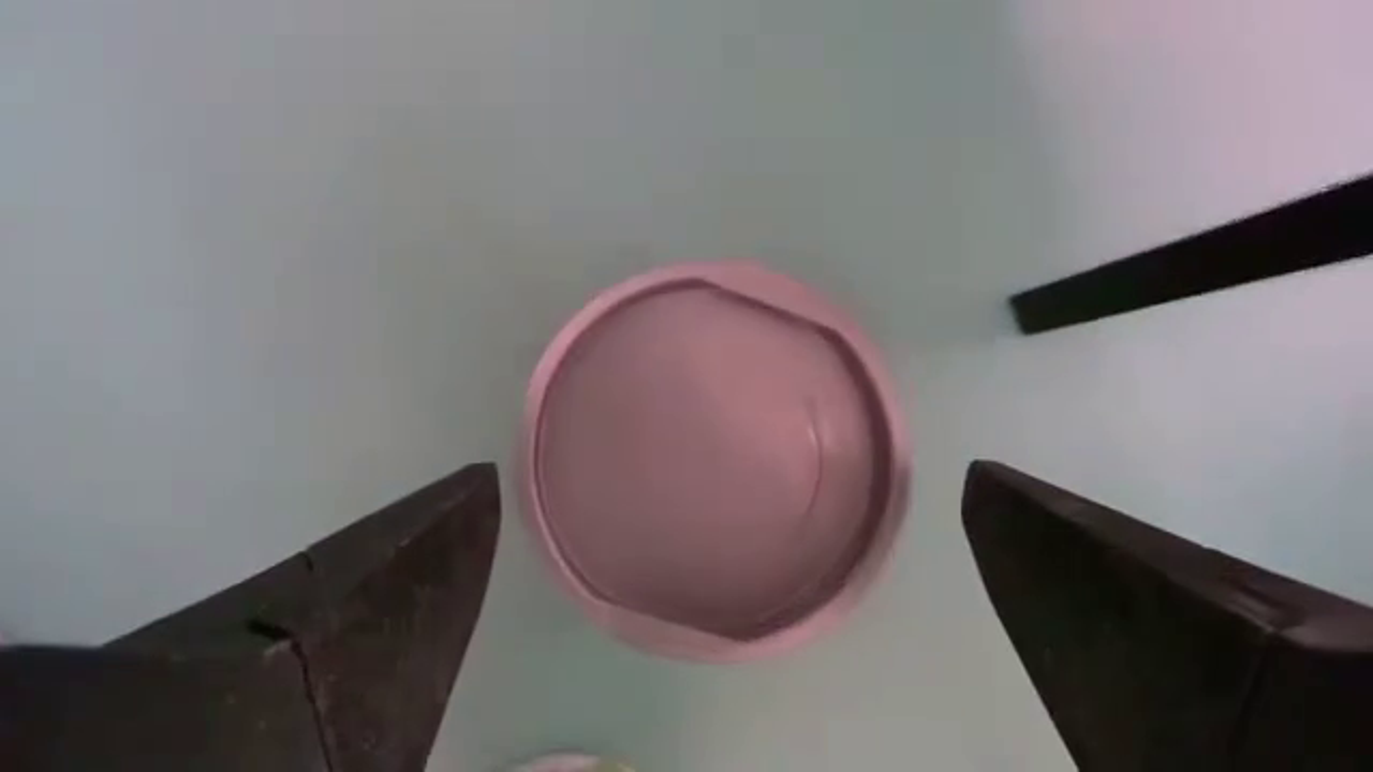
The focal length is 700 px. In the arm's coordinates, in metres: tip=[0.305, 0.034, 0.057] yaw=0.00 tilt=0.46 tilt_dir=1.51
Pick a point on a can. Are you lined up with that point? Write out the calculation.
Can: at (713, 455)
Going straight down, the gripper lands at: (743, 499)
Gap right in the image ~ -0.005 m
Gap up in the image ~ 0.008 m
Image right, in the arm's axes = (cos(yaw), sin(yaw)) = (cos(0.00), sin(0.00)) = (1.000, 0.000)
Image up, in the arm's axes = (-sin(yaw), cos(yaw)) = (0.000, 1.000)
Move = gap right * image right + gap up * image up = -0.005 * (1.000, 0.000) + 0.008 * (0.000, 1.000) = (-0.005, 0.008) m
Goal = tip + move = (0.305, 0.034) + (-0.005, 0.008) = (0.300, 0.042) m
Length of the move = sqrt((-0.005)**2 + 0.008**2) = 0.009 m
Lined up (within 0.02 m)? 0.009 < 0.02, so yes
